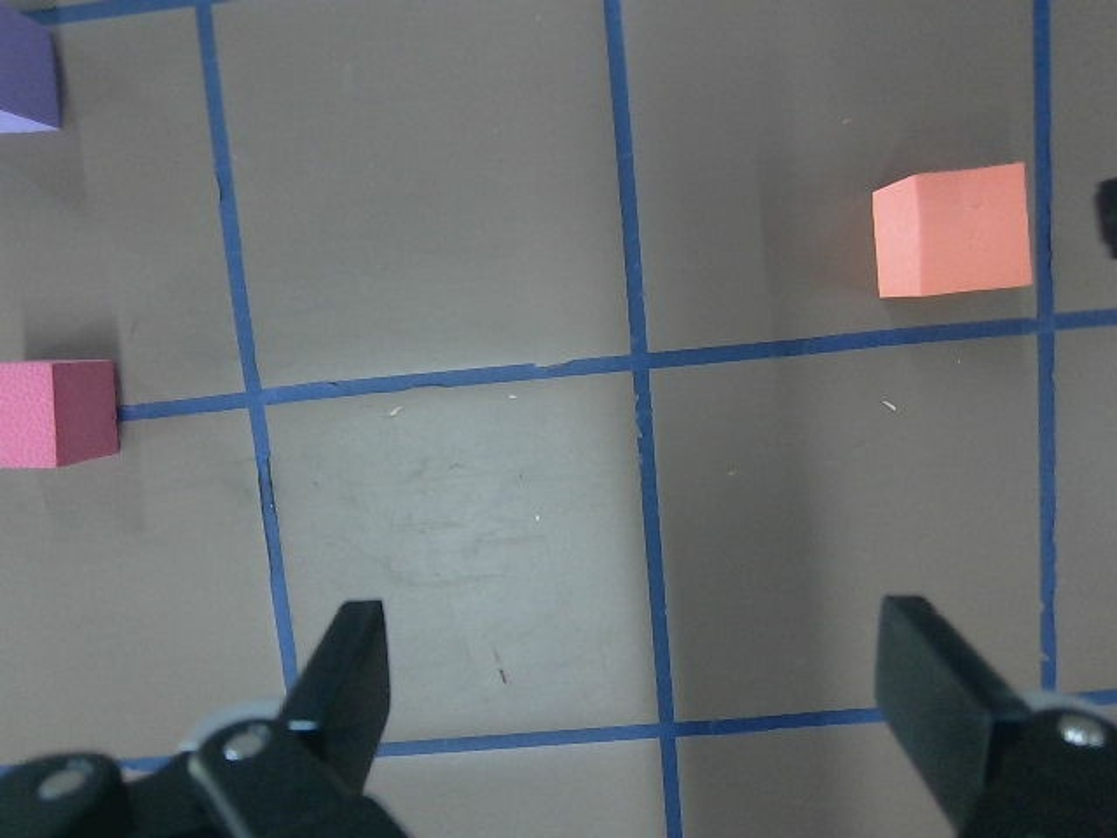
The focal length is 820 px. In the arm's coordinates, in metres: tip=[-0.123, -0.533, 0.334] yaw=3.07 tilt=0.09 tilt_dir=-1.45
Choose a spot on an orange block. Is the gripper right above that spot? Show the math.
Orange block: at (948, 227)
Spot straight below the gripper: (615, 415)
Offset right in the picture ≈ 0.172 m
Offset up in the picture ≈ 0.103 m
Picture right, in the arm's axes = (cos(yaw), sin(yaw)) = (cos(3.07), sin(3.07)) = (-0.997, 0.072)
Picture up, in the arm's axes = (-sin(yaw), cos(yaw)) = (-0.072, -0.997)
Move = offset right · picture right + offset up · picture up = 0.172 · (-0.997, 0.072) + 0.103 · (-0.072, -0.997) = (-0.179, -0.090) m
Goal = tip + move = (-0.123, -0.533) + (-0.179, -0.090) = (-0.302, -0.623) m
Distance to move = √((-0.179)² + (-0.090)²) = 0.200 m
Lined up (within 0.02 m)? 0.200 ≥ 0.02, so no
